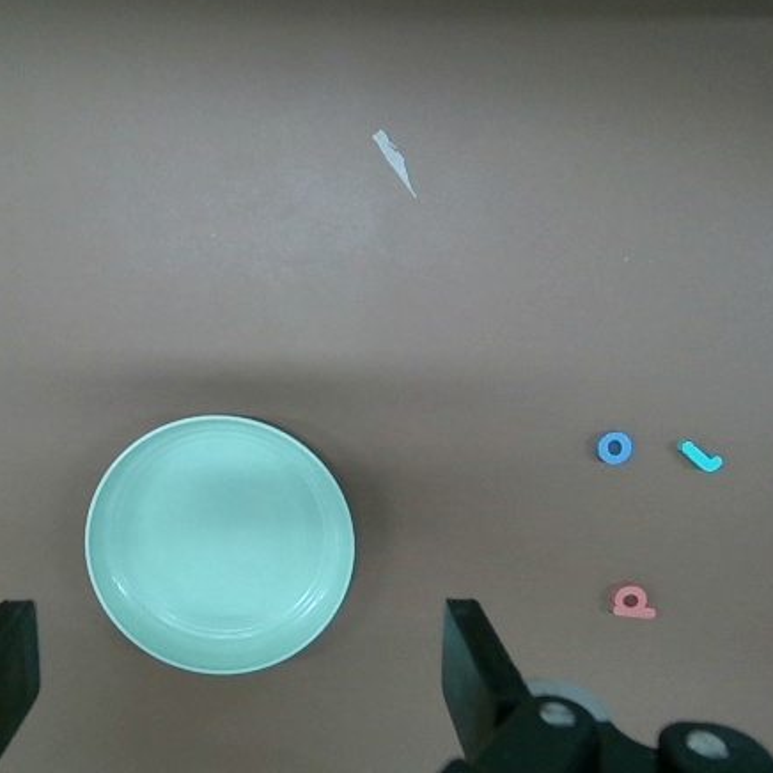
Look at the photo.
Operator: How far do the arm's fingertips sit from the round mint-green plate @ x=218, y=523?
Robot: 36.6 cm
